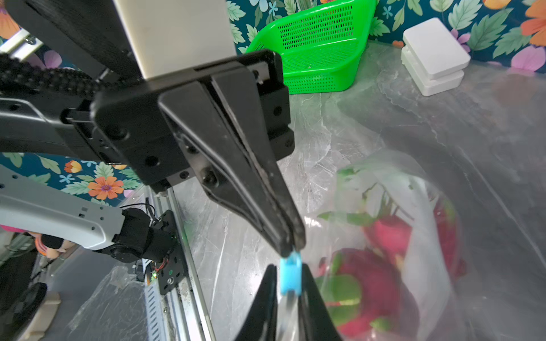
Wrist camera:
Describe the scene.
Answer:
A black robotic gripper reaches over a grey, marble-look table toward a clear plastic bag holding red and green fruit. A green plastic basket and a white box-like object sit farther back, in front of a colourful floral backdrop. Part of another robot arm is visible on the left.
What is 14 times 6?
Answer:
It's 84.
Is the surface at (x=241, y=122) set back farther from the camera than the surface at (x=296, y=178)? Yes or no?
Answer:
No.
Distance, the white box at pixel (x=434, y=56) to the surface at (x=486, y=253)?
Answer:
It's about 12.8 inches.
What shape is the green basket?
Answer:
Rectangular
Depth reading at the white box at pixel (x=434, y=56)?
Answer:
Roughly 14.5 inches.
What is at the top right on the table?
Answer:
It is a small white box-like object with rounded corners.
